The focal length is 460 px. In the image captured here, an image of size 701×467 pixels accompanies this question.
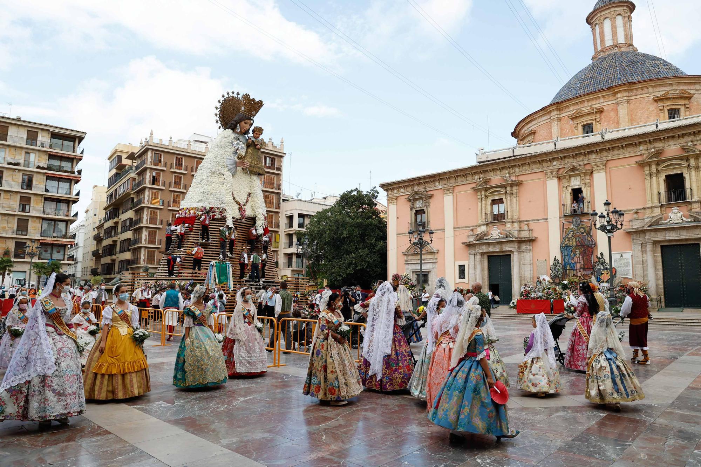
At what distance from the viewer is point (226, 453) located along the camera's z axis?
169 inches

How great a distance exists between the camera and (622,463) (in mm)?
4059

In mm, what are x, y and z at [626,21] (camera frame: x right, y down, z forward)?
(19878, -15227, 32781)

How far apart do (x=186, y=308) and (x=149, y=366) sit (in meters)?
2.91

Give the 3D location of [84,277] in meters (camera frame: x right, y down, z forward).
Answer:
(-37.97, 6.30, 65.00)

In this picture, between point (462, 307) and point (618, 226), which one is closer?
point (462, 307)

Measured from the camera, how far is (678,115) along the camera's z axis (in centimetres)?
2742

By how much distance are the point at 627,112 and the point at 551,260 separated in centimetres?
1037

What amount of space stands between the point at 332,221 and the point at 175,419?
31208 mm

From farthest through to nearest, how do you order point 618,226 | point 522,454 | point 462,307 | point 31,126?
1. point 31,126
2. point 618,226
3. point 462,307
4. point 522,454

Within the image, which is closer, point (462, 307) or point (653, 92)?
point (462, 307)

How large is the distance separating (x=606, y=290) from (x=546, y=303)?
3372mm

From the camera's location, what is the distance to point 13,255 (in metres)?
42.0

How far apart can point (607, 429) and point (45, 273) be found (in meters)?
46.1

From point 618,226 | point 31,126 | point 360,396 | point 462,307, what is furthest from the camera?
point 31,126

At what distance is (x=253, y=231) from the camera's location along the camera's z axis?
20984 mm

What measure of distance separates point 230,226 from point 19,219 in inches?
1384

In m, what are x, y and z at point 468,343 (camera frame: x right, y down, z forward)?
(1.19, 1.11, 4.60)

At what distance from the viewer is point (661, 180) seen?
80.2ft

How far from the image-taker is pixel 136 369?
6.42 meters

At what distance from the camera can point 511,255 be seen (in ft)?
94.6

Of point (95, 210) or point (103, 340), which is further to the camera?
point (95, 210)

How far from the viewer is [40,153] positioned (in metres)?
45.1
